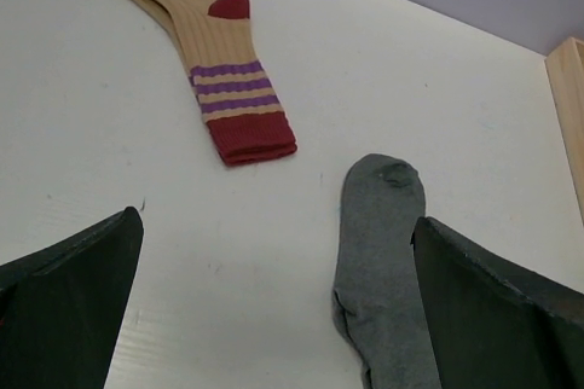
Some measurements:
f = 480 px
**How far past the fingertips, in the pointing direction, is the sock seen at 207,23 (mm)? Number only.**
336

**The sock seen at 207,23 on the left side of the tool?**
Yes.

